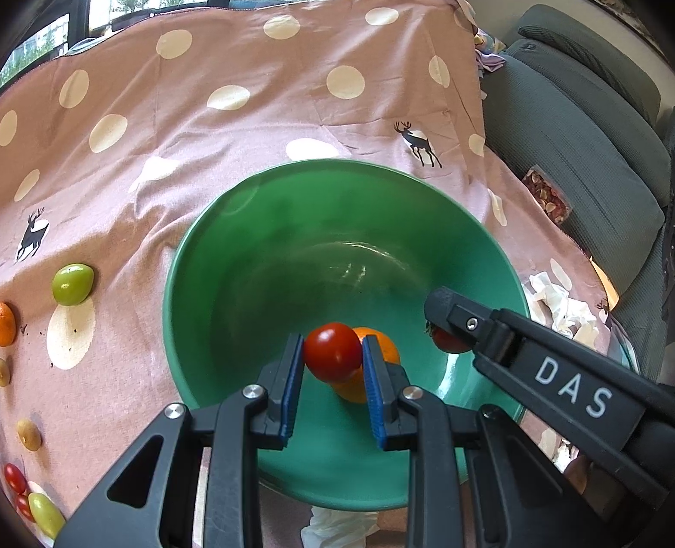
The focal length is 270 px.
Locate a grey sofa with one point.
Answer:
(585, 146)

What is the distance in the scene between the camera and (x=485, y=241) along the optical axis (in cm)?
16.7

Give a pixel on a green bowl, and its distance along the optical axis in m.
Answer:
(266, 253), 0.191 m

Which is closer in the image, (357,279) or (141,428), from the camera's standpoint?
(141,428)

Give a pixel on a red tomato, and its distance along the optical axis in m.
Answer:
[332, 351], 0.110 m

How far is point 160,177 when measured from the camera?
0.20 m

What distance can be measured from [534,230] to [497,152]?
0.623 ft

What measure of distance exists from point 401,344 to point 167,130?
1.254 feet

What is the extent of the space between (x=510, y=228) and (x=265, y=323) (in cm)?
40.8

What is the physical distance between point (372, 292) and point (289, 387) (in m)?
0.14

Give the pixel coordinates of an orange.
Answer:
[385, 346]

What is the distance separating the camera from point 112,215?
15.9 cm

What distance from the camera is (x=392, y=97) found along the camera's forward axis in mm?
370

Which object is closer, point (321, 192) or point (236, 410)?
point (236, 410)

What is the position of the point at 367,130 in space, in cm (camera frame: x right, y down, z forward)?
(4.7, -22.7, 37.2)

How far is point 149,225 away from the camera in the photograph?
0.550ft

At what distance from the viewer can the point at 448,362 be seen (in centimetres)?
18.0

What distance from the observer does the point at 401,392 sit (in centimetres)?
7.6

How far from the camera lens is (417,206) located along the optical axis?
7.53 inches

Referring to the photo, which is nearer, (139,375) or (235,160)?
(139,375)

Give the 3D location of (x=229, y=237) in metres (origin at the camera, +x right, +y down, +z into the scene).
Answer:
(-0.066, -0.022, 0.152)
